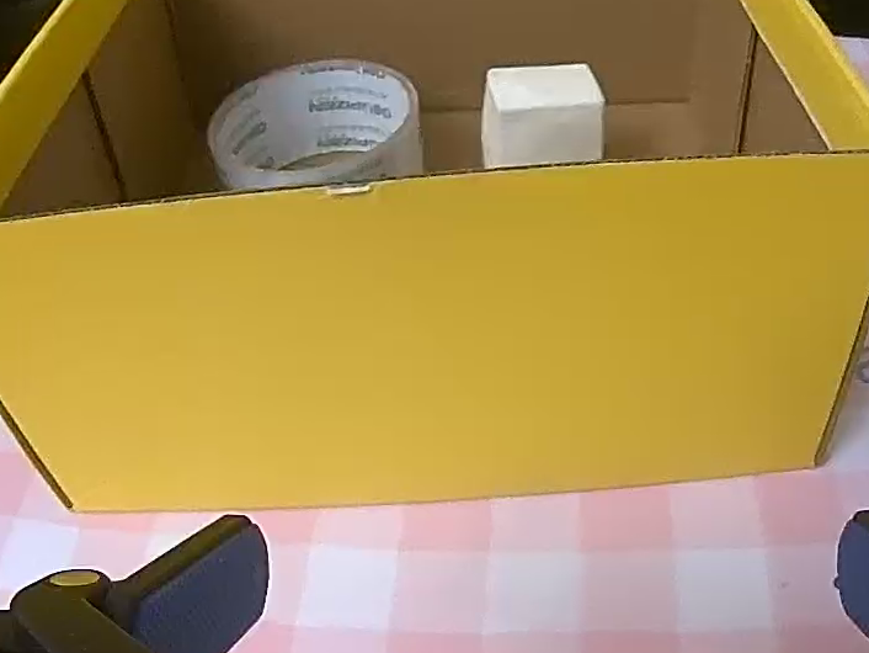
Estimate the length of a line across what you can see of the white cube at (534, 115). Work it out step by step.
Actual size: about 4.5 cm
Endpoints: (481, 119), (604, 111)
Size in pixels = sqrt((604 - 481)^2 + (119 - 111)^2) = 123 px
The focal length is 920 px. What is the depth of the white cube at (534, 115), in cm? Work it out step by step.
Distance = focal length * actual size / size in pixels = 920 * 4.5 / 123 = 33.7 cm
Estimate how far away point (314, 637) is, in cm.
23.5
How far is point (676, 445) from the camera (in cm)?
25.8
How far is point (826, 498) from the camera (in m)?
0.27
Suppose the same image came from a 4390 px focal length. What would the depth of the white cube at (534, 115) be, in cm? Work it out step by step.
Distance = focal length * actual size / size in pixels = 4390 * 4.5 / 123 = 160.6 cm
